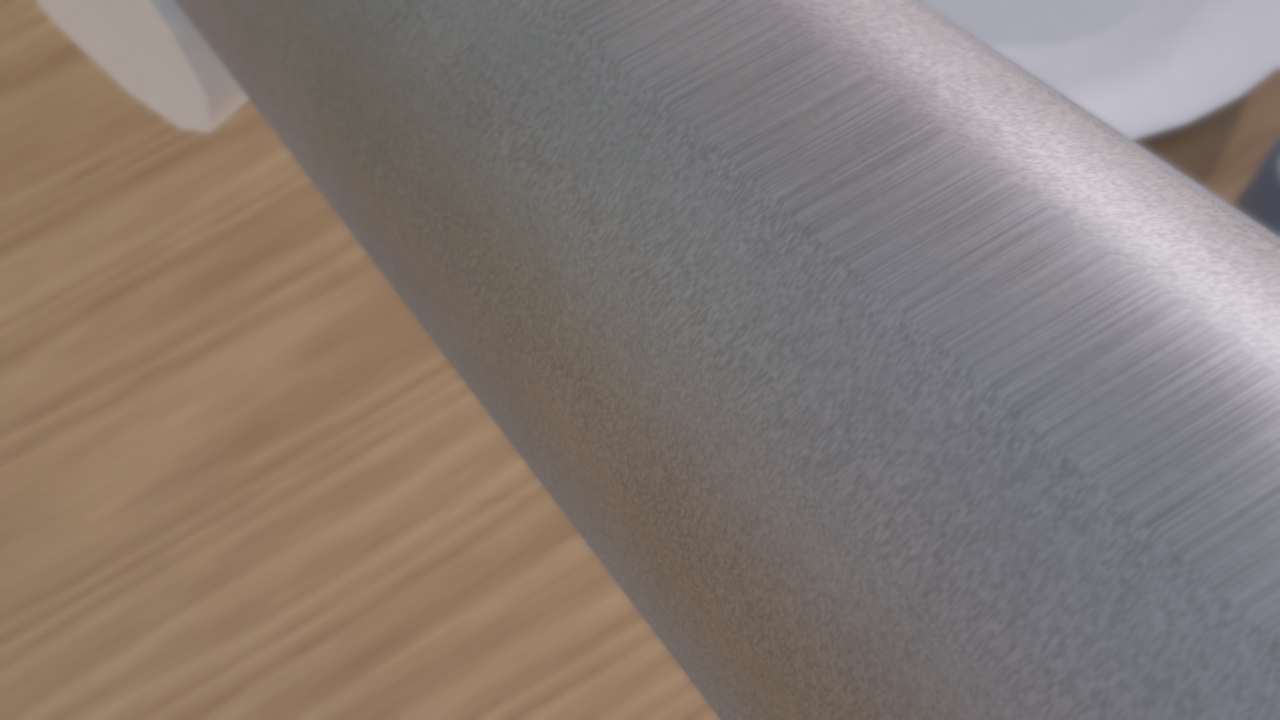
Query: Find the distance between the spot at pixel column 67, row 710 and the spot at pixel column 17, row 263. Answer in inches.
Result: 4.6
Query: If you stretched a string from the spot at pixel column 439, row 499 straight to the spot at pixel column 674, row 671, how long would it be? Answer in inches.
Result: 2.8
Query: Looking at this photo, what's the depth of the spot at pixel column 67, row 710? Answer in inches.
Result: 18.8
Query: Q: distance between the spot at pixel column 731, row 303 and the spot at pixel column 759, row 595? Answer in inches.
Result: 1.1
Query: distance camera the spot at pixel column 759, row 595
Answer in inches.
Result: 6.7
Query: How far back from the lens is the spot at pixel column 674, row 671? Answer in inches.
Result: 19.0
Query: how far away is the spot at pixel column 439, row 499 from the camera in this shot
Answer in inches.
Result: 19.5
